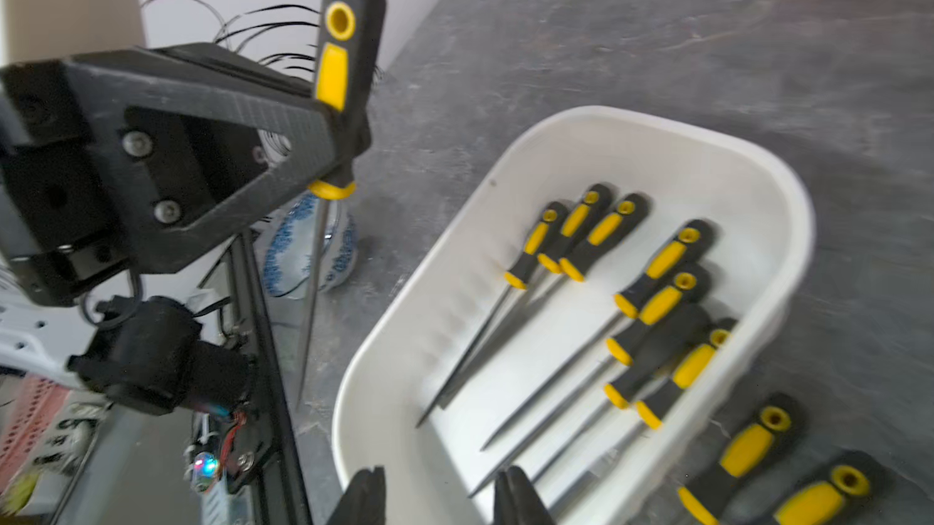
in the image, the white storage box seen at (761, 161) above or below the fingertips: above
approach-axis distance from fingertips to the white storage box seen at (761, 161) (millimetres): 106
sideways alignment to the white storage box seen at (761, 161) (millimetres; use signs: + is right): 130
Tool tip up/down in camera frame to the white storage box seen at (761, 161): up
